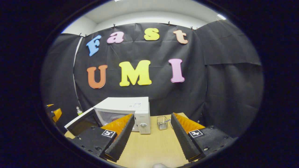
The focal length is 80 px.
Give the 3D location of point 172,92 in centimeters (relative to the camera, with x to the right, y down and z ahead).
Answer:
(25.7, 8.0, 80.5)

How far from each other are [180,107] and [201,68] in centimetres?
61.7

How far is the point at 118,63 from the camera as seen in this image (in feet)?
2.444

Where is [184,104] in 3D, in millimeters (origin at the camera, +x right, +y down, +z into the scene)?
(422, 262, 828)

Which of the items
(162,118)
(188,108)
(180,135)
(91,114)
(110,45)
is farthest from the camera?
(188,108)

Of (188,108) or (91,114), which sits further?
(188,108)

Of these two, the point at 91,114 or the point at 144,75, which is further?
the point at 144,75

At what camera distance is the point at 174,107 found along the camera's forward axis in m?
0.831

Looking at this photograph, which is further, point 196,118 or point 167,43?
point 196,118

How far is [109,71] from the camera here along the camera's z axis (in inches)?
28.69

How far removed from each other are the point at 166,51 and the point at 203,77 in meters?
0.594

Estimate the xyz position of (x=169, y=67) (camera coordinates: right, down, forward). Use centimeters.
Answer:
(21.6, -22.2, 77.1)

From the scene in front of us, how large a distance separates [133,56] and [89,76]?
1.873 ft

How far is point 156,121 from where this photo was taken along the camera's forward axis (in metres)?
0.627

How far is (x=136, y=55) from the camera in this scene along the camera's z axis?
74.5 cm

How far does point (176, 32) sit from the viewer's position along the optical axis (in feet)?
2.264

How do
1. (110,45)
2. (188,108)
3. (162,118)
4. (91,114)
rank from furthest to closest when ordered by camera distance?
(188,108) > (110,45) > (162,118) > (91,114)

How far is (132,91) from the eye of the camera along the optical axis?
0.796 meters

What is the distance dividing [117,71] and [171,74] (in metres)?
0.599

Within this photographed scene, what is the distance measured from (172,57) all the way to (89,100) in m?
1.105

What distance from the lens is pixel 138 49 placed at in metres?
0.732

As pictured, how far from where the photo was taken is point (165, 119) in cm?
57.8

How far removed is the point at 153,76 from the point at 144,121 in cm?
53.5
